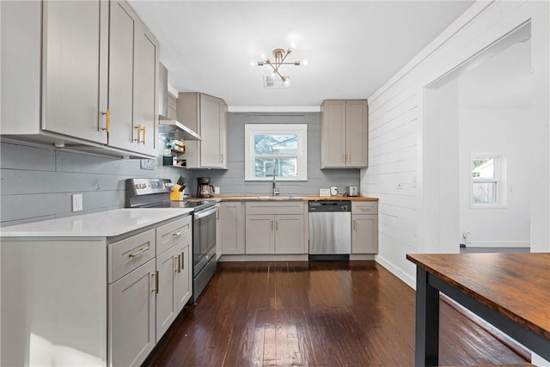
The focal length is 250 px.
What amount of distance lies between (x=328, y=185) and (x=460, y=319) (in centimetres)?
260

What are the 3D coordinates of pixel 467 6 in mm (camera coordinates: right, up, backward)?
(1482, 1360, -1913)

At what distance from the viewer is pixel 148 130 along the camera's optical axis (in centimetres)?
211

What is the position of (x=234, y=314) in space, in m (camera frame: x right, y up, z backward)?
(-0.37, -1.17, -2.24)

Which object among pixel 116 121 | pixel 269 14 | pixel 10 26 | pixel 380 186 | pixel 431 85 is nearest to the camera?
pixel 10 26

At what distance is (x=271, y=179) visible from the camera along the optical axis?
4402 mm

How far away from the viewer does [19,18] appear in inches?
43.5

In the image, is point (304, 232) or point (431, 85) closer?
point (431, 85)

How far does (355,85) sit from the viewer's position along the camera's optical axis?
3.49 m

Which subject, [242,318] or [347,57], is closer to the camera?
[242,318]

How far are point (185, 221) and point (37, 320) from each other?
3.71ft

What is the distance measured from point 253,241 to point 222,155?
148 centimetres

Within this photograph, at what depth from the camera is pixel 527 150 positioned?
187 inches

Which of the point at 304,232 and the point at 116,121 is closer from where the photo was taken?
the point at 116,121

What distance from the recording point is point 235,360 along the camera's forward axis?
166 centimetres

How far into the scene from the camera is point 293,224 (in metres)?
3.77

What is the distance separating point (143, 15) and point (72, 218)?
1.65m

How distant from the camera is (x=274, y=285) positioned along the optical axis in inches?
113

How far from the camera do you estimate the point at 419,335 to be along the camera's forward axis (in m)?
1.02

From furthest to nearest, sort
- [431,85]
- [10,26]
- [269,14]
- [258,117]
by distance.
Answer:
1. [258,117]
2. [431,85]
3. [269,14]
4. [10,26]

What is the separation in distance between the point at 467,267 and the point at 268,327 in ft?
5.21

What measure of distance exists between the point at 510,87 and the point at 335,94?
2558mm

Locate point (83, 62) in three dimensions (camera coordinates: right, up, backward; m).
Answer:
(-1.05, 0.67, -1.37)
